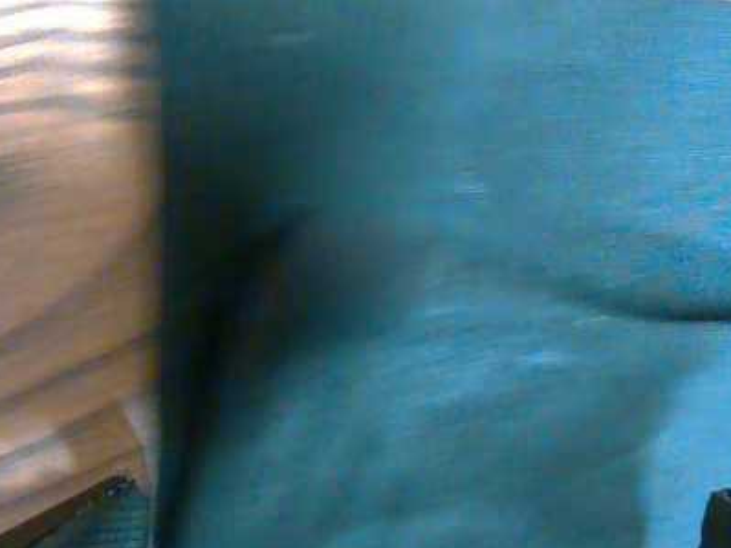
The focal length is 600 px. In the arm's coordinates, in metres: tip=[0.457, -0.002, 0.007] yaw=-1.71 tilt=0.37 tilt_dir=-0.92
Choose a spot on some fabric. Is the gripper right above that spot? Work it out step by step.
Fabric: pixel (651, 246)
Going straight down, the gripper lands at: (399, 466)
Gap right in the picture ≈ 0.050 m
Gap up in the picture ≈ 0.040 m
Picture right, in the arm's axes = (cos(yaw), sin(yaw)) = (cos(-1.71), sin(-1.71)) = (-0.139, -0.990)
Picture up, in the arm's axes = (-sin(yaw), cos(yaw)) = (0.990, -0.139)
Move = gap right * picture right + gap up * picture up = 0.050 * (-0.139, -0.990) + 0.040 * (0.990, -0.139) = (0.033, -0.055) m
Target = tip + move = (0.457, -0.002) + (0.033, -0.055) = (0.490, -0.057) m
Distance to move = sqrt(0.033^2 + (-0.055)^2) = 0.064 m
Lined up (within 0.02 m)? 0.064 >= 0.02, so no
